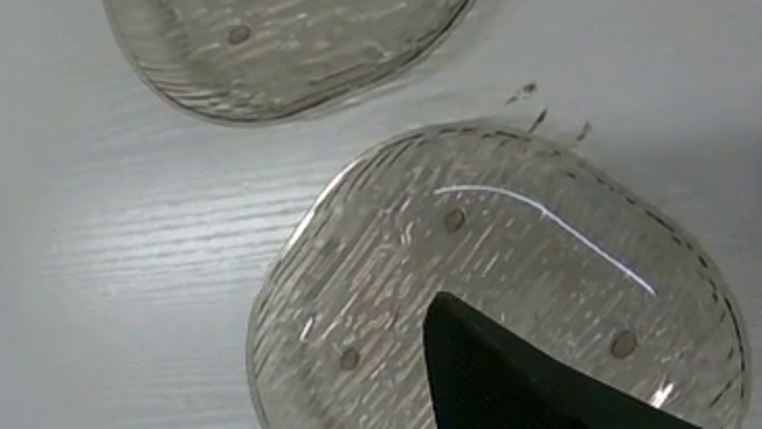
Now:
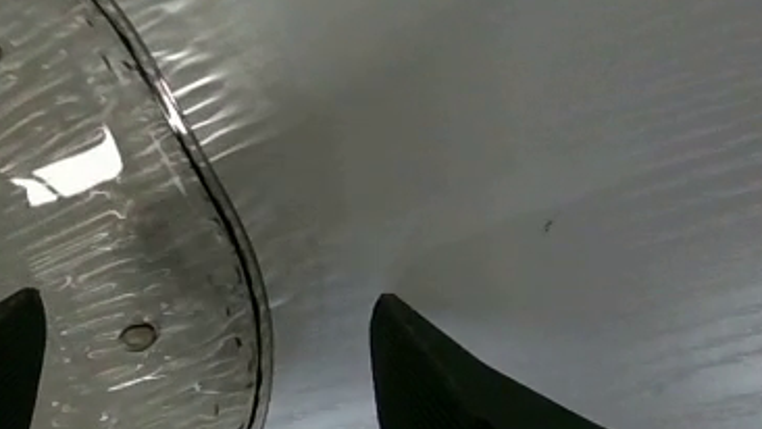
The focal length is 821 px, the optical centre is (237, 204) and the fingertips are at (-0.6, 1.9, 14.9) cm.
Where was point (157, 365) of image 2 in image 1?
out of view
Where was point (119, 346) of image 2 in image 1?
out of view
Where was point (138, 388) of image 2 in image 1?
[387, 15]
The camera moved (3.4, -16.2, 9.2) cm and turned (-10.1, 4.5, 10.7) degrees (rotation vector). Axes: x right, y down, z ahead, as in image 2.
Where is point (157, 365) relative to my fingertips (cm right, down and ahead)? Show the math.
Match in image 1: out of view, so can't triangulate
Depth ≈ 17.3 cm
Right of the camera = (x - centre x) × depth / focal length = (157 - 237) × 17.3 / 821 = -1.7 cm
Down from the camera = (y - centre y) × depth / focal length = (365 - 204) × 17.3 / 821 = 3.4 cm
From the fingertips = (right, down, depth) - fingertips = (-1.7, 3.4, 17.3) - (-0.6, 1.9, 14.9) = (-1.1, 1.5, 2.4) cm
Between the fingers? no
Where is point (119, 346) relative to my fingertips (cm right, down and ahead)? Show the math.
Match in image 1: out of view, so can't triangulate
Depth ≈ 17.4 cm
Right of the camera = (x - centre x) × depth / focal length = (119 - 237) × 17.4 / 821 = -2.5 cm
Down from the camera = (y - centre y) × depth / focal length = (346 - 204) × 17.4 / 821 = 3.0 cm
From the fingertips = (right, down, depth) - fingertips = (-2.5, 3.0, 17.4) - (-0.6, 1.9, 14.9) = (-1.9, 1.1, 2.5) cm
Between the fingers? no
